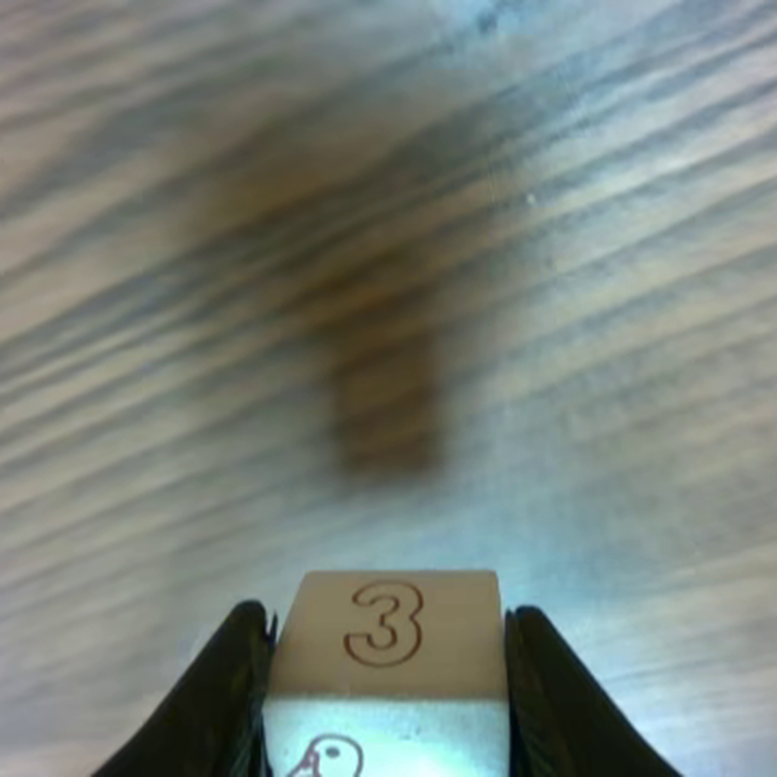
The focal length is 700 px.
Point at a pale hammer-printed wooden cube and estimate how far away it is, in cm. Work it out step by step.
Pixel: (387, 704)
Endpoints: (270, 674), (503, 674)
Size in the image = 503 - 270 = 233 px
Real size ≈ 2.7 cm
Distance from the camera = focal length · real size / size in the image = 700 · 2.7 / 233 = 8.1 cm
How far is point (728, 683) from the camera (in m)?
0.157
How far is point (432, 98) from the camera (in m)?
0.115
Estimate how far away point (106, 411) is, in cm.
13.3
